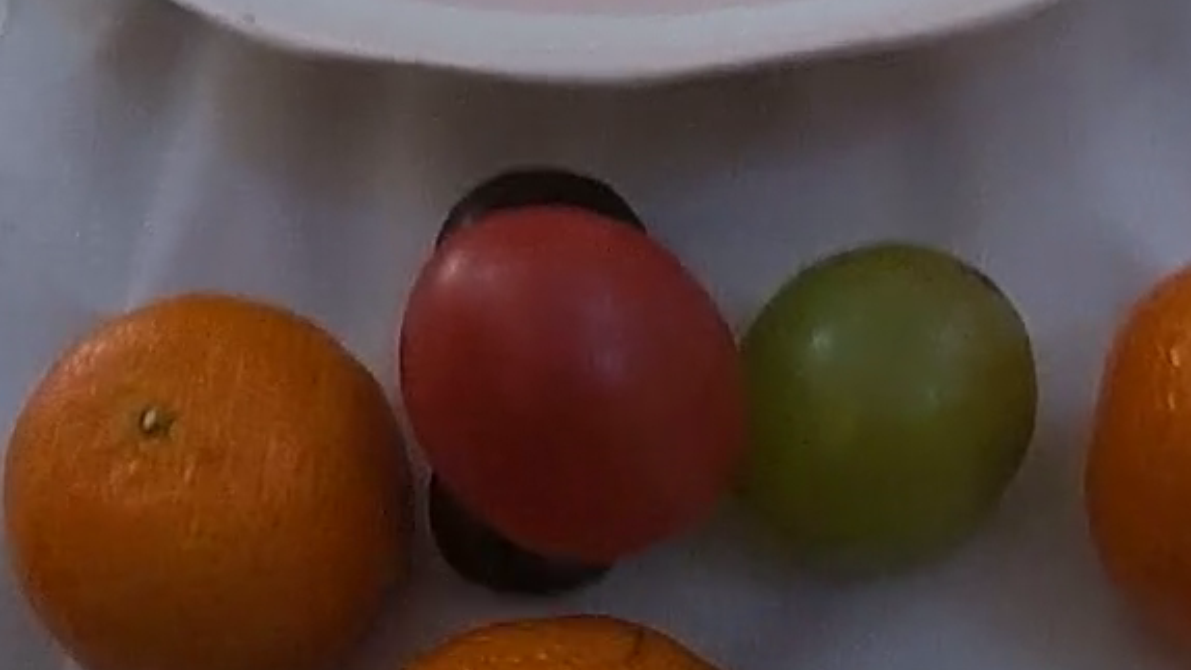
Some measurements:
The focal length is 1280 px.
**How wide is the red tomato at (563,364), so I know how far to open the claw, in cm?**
approx. 3.3 cm

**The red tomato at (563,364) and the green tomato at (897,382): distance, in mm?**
approx. 31 mm

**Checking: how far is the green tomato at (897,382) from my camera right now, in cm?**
approx. 11.4 cm

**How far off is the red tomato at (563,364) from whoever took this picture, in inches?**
approx. 4.3 in

